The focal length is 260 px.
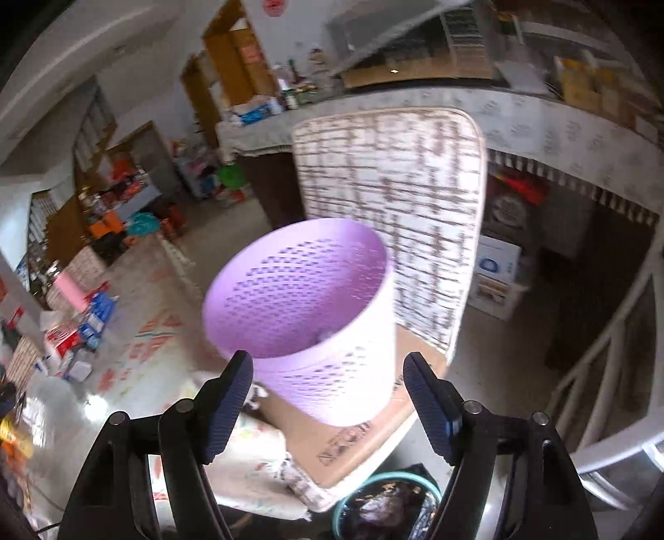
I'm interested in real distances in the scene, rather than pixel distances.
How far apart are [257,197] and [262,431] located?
5.973 feet

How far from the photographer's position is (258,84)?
2.135m

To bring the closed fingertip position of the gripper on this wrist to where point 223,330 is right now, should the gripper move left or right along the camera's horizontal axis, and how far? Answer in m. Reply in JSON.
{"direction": "left", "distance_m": 0.122}

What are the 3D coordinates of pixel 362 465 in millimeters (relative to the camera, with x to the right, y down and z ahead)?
(59, 304, 354)

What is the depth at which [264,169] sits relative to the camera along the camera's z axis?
1.457 metres

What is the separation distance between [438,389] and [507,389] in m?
0.961

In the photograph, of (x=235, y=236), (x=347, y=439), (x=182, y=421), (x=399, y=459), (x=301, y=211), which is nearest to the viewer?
(x=182, y=421)

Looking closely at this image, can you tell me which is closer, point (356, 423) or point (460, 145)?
point (460, 145)

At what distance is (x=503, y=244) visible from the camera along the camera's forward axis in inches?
26.95

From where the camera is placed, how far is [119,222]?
2.168m

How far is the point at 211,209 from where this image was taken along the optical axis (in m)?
3.154

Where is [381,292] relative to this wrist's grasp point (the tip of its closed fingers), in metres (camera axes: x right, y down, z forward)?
(0.042, -0.032, 0.074)

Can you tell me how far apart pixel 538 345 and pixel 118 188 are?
13.883ft

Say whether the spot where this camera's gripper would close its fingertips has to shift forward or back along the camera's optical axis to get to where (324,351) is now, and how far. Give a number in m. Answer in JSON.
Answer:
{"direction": "forward", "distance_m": 0.059}

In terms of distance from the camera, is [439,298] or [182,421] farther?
[439,298]

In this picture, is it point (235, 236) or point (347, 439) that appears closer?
point (347, 439)

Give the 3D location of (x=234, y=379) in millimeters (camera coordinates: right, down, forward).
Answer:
(-35, 35, 88)

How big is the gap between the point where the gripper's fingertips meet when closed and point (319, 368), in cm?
7.8

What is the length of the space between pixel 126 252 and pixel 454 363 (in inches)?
51.09

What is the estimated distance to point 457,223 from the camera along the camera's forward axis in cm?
34.0

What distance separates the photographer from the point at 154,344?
28.9cm

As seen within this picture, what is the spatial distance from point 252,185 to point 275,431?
1768mm

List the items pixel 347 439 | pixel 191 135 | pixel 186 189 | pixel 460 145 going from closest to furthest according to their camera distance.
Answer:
pixel 460 145
pixel 347 439
pixel 191 135
pixel 186 189

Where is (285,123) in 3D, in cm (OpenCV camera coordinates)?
(-18.6, -72.4, 95.4)

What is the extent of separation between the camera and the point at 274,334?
39.0cm

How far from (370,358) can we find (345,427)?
0.210 m

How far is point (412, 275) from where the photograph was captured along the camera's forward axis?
465 millimetres
